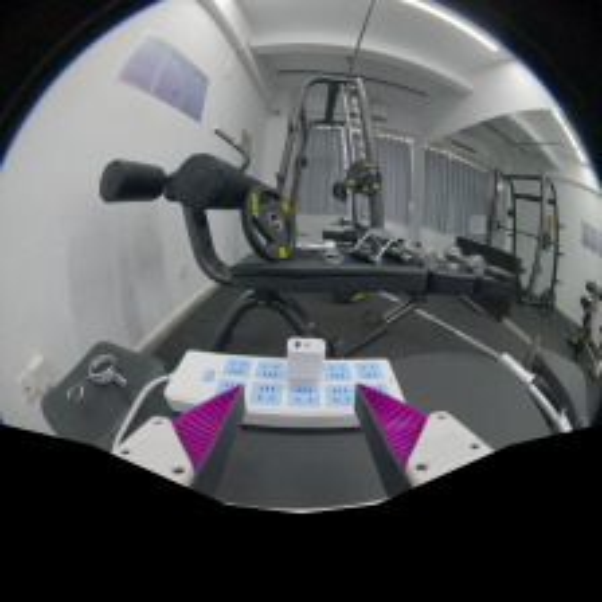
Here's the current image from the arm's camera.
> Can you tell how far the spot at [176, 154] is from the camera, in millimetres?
about 1091 mm
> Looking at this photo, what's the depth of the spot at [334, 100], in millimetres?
about 1929 mm
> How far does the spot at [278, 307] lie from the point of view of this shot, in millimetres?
about 857 mm
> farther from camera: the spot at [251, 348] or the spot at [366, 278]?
the spot at [251, 348]
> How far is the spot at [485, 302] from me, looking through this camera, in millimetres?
about 2036 mm
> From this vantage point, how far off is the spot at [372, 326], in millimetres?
about 922 mm
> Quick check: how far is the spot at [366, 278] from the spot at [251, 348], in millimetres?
about 877 mm
